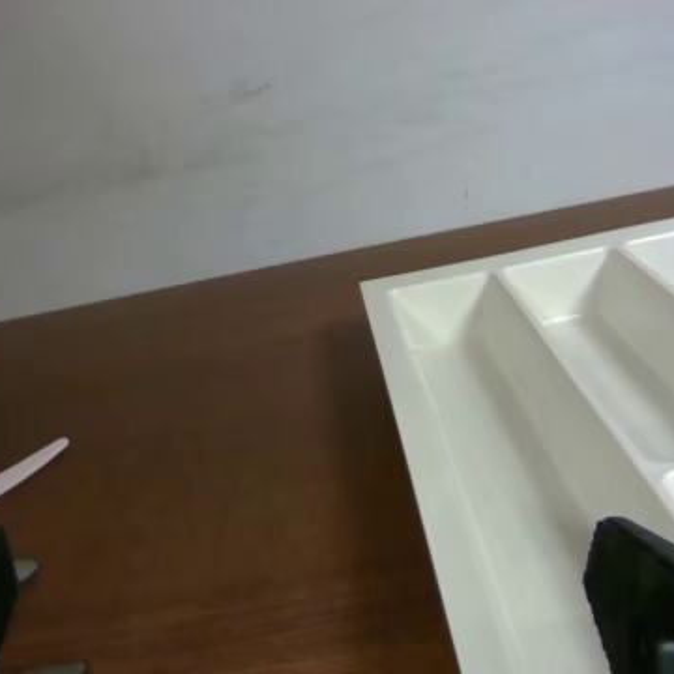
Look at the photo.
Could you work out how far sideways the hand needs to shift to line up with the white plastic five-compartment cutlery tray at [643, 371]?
About 20.4 centimeters to the right, I think.

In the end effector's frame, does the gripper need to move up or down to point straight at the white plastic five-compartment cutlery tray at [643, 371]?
In the gripper's frame, pointing straight at the white plastic five-compartment cutlery tray at [643, 371] requires the gripper to move down.

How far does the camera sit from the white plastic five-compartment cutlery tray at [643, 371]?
The camera is 36.6 centimeters from the white plastic five-compartment cutlery tray at [643, 371].

